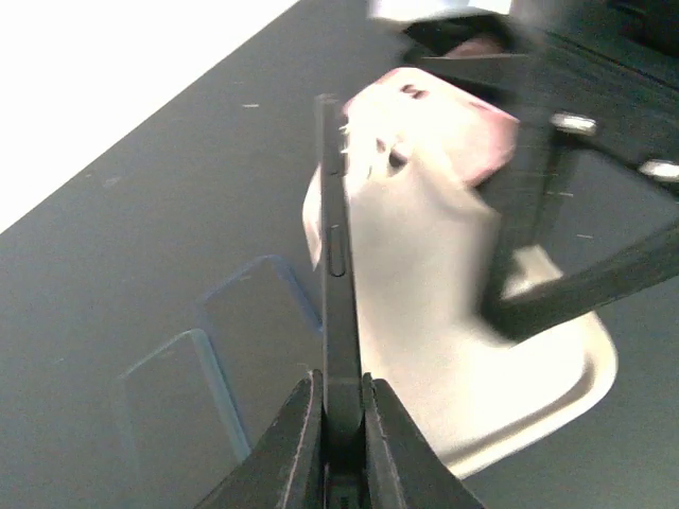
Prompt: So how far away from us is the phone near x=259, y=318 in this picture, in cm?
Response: 29.7

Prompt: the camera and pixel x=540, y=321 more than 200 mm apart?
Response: no

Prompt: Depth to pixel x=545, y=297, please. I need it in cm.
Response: 11.7

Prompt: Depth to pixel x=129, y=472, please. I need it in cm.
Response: 26.2

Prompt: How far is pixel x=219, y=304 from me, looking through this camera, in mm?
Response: 315

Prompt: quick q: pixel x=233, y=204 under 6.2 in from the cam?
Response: no

